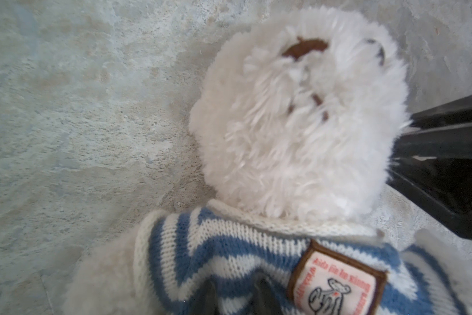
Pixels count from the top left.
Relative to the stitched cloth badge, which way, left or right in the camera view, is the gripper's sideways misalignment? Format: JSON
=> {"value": "left"}
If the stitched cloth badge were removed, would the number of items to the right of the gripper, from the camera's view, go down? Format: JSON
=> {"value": "yes"}
